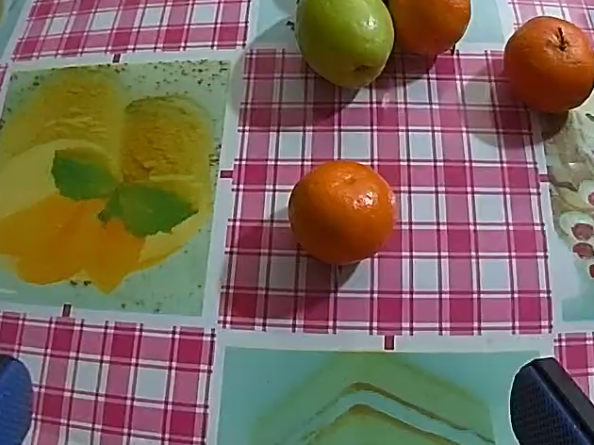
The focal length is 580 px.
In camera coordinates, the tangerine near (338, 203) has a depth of 188 mm.
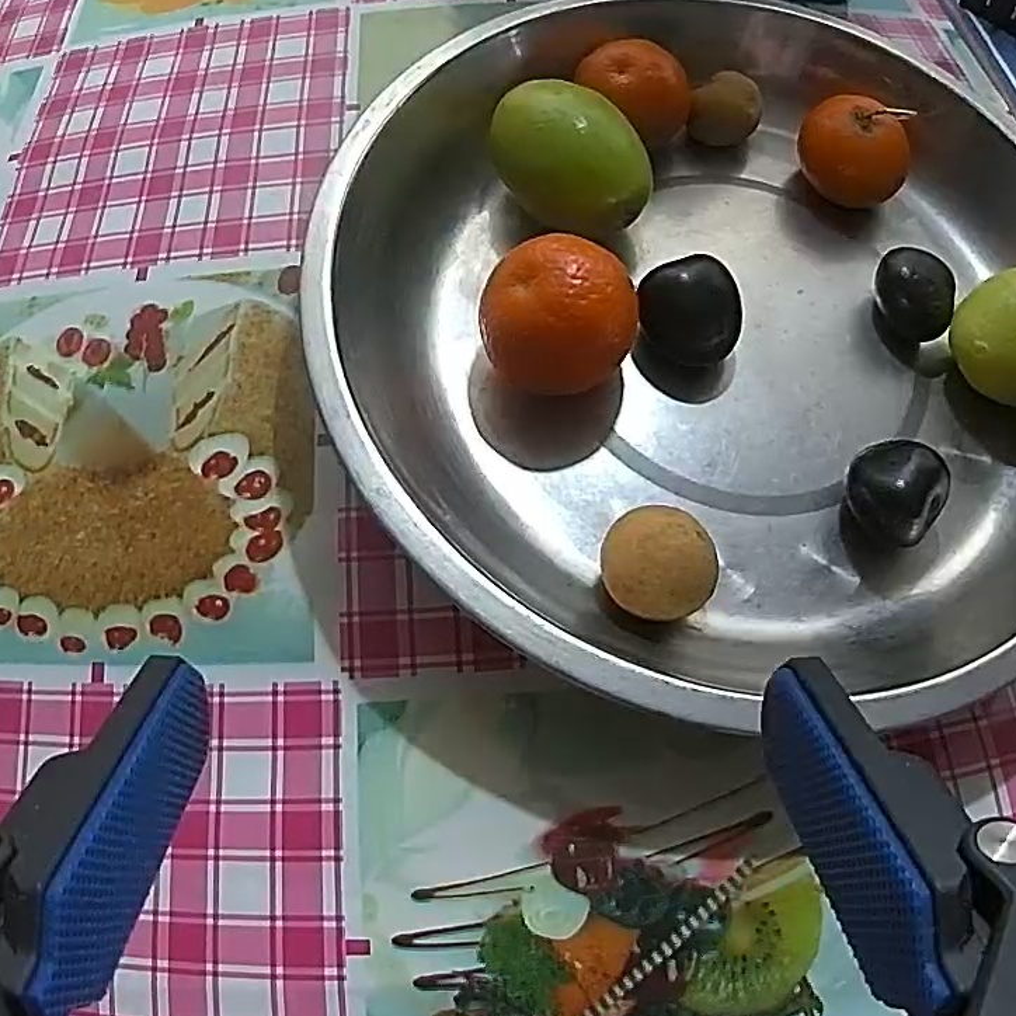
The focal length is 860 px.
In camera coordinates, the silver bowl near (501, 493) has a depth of 212 mm.
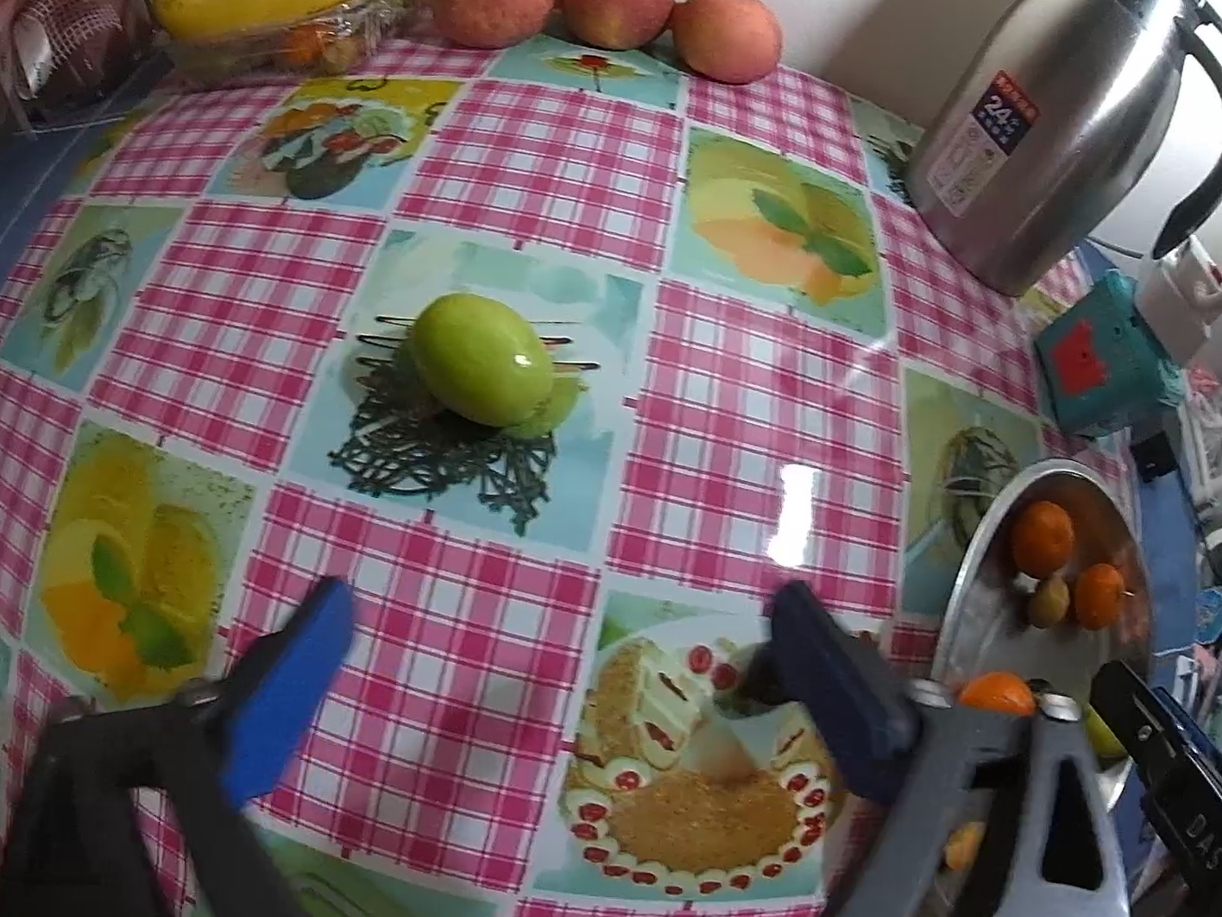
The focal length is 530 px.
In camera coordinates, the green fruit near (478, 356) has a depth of 164 mm.
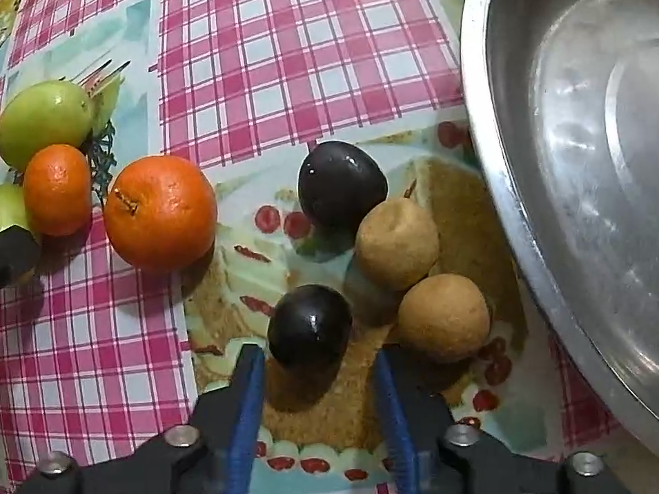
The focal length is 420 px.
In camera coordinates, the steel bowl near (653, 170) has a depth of 119 mm.
